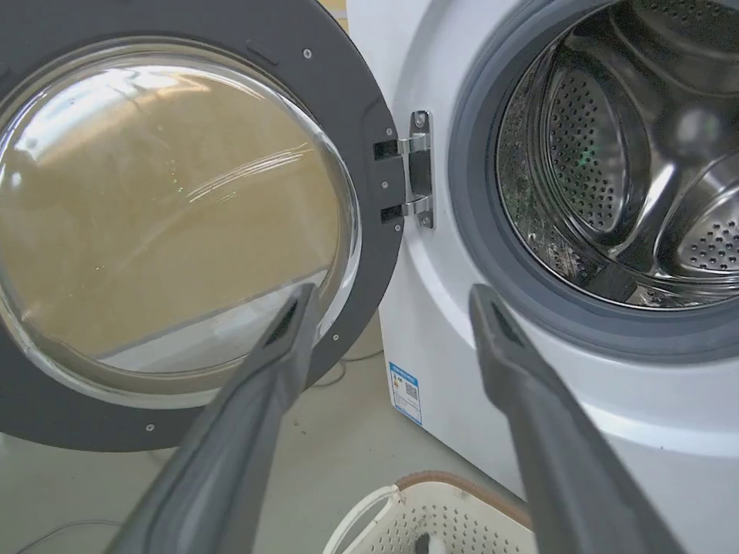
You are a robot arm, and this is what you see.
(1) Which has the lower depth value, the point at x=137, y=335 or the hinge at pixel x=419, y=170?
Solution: the point at x=137, y=335
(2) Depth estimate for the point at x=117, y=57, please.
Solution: 31.4 centimeters
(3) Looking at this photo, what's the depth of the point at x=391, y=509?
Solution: 44.7 centimeters
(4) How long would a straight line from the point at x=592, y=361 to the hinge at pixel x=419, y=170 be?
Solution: 28.4 centimeters
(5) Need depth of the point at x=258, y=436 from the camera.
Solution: 7.5 centimeters
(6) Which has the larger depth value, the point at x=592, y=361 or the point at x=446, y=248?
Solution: the point at x=446, y=248
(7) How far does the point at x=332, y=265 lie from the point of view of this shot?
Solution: 44.4 centimeters
